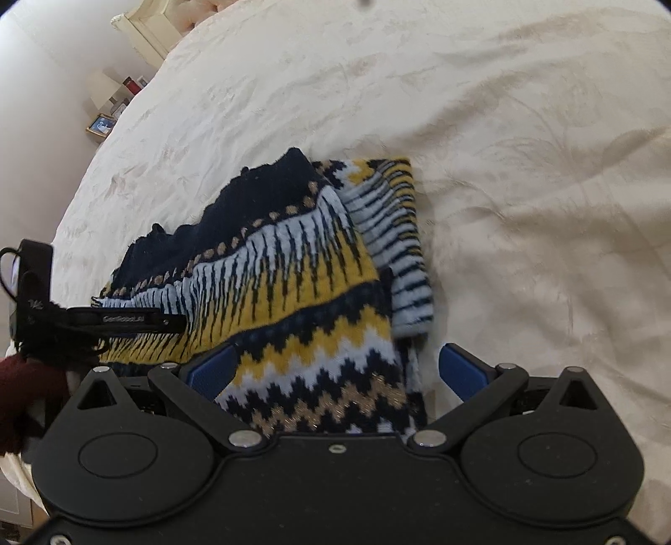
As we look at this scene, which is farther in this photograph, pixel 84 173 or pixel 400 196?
pixel 84 173

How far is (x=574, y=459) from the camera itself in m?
0.040

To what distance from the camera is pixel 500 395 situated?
0.230 feet

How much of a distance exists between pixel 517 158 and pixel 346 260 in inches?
5.72

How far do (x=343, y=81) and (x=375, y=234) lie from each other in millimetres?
239

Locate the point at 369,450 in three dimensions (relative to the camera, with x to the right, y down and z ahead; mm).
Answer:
(6, 34, 54)

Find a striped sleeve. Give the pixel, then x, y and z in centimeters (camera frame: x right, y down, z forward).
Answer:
(394,252), at (3.7, -1.5, 19.9)

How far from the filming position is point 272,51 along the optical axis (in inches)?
19.78

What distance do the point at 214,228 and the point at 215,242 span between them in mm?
18

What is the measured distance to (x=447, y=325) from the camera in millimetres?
177

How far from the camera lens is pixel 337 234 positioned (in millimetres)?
217

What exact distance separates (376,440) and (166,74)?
4.623 feet

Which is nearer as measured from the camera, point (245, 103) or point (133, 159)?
point (245, 103)

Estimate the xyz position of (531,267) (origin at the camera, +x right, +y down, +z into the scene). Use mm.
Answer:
(116, -5, 164)

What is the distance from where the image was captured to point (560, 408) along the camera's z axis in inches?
2.23

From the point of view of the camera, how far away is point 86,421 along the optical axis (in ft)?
0.161

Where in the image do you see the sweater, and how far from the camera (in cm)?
(294, 285), 21.4 cm

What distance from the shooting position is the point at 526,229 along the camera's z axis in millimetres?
173

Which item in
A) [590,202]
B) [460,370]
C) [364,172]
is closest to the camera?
[460,370]
